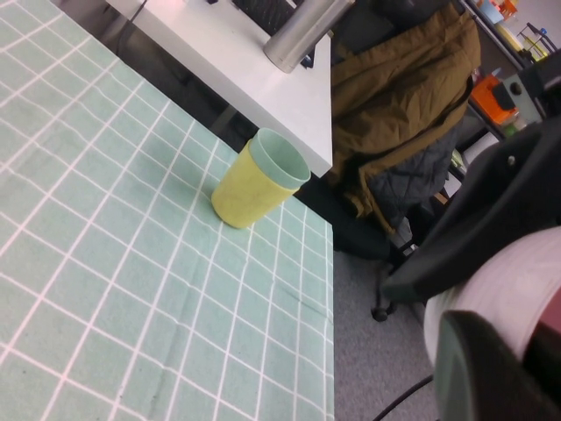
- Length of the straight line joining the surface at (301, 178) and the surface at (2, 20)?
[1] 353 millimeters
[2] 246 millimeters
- [1]
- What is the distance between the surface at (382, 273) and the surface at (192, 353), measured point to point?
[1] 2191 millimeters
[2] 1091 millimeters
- [1]
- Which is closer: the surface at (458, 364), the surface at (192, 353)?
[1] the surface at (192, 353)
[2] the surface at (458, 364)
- [2]
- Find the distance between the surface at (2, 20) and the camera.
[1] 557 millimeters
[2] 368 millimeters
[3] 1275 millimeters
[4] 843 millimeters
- [1]
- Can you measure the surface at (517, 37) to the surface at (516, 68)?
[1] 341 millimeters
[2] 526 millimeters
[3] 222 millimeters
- [3]
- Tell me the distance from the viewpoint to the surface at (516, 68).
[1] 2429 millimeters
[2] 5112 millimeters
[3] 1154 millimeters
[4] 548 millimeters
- [1]
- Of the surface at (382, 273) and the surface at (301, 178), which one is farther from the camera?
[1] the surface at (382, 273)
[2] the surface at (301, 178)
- [1]
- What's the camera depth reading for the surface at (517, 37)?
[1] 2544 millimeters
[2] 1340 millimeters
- [1]
